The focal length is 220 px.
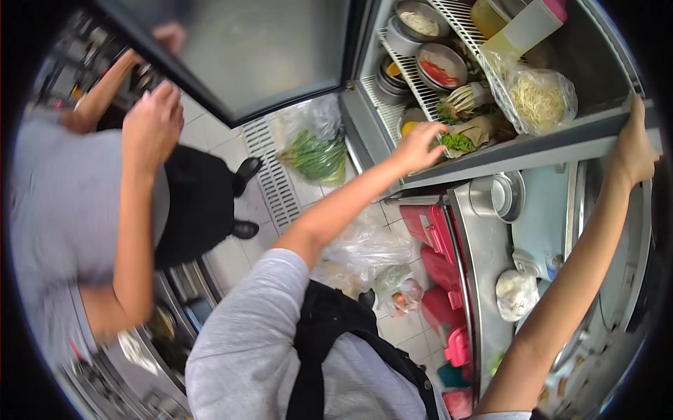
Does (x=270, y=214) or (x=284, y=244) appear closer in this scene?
(x=284, y=244)

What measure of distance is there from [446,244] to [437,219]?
104 millimetres

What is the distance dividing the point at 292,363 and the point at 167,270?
40.61 inches

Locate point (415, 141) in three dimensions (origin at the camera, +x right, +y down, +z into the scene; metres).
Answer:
(0.137, -0.126, 0.367)

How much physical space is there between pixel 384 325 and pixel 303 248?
4.013 ft

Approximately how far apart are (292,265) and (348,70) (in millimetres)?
765

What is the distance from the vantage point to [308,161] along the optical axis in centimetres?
104.6

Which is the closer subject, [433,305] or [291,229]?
[291,229]

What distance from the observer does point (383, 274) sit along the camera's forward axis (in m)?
1.25

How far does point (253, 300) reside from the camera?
189mm

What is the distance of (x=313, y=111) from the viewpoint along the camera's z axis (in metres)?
0.91

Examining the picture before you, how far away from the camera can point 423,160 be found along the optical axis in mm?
379

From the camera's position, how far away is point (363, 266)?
111.7cm

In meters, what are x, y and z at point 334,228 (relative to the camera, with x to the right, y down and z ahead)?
(-0.010, 0.029, 0.346)

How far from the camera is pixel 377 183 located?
369 millimetres

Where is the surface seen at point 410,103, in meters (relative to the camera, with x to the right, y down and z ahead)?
(0.277, -0.429, 0.758)

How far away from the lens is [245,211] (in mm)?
1246

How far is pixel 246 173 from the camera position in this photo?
120.3 cm

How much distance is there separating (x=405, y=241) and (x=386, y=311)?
42.1cm

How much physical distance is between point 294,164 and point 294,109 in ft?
1.10

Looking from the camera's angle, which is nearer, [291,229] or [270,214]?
[291,229]
